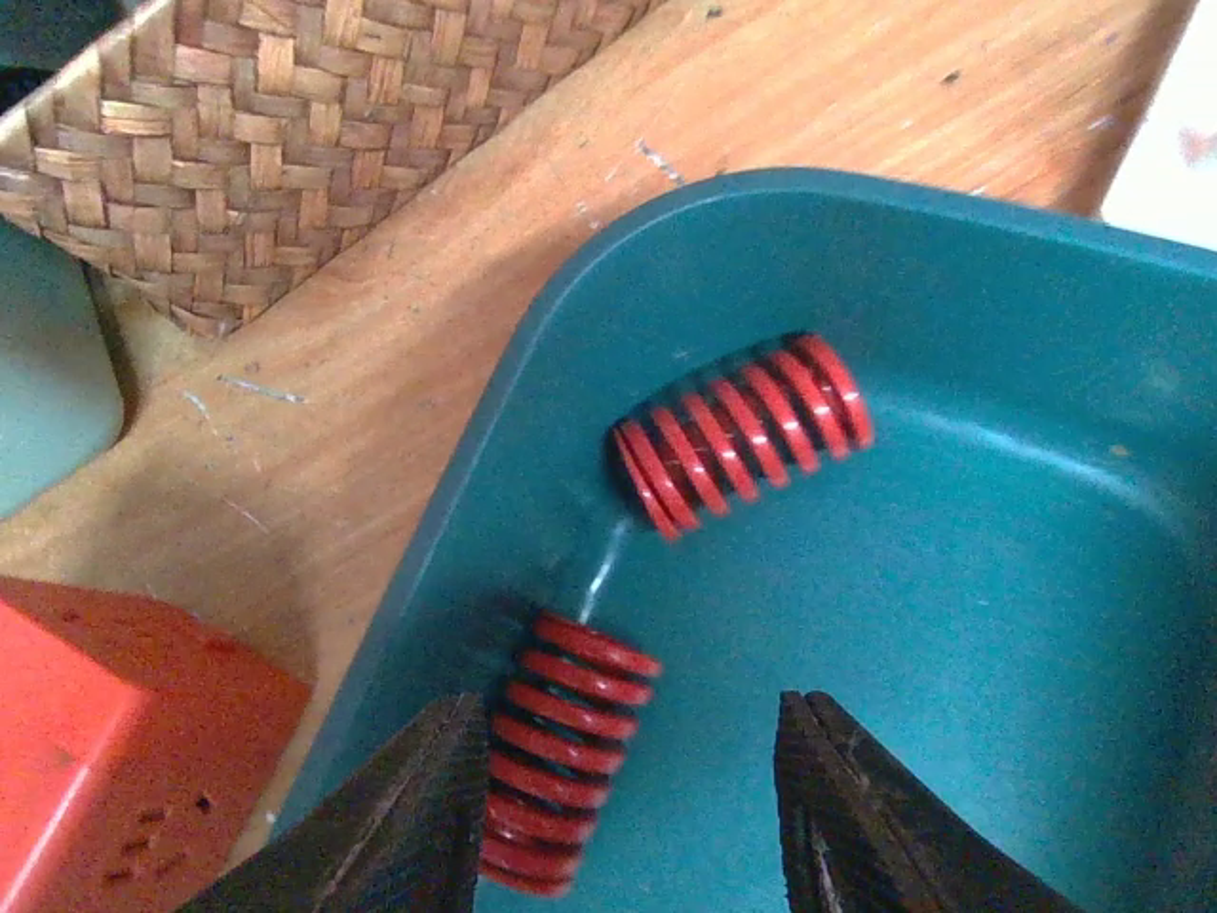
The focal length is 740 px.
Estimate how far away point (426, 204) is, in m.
0.234
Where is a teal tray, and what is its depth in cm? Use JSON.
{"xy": [991, 581], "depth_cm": 16.5}
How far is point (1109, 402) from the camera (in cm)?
14.9
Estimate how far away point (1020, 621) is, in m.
0.162
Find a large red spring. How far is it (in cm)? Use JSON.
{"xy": [792, 404], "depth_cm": 16.2}
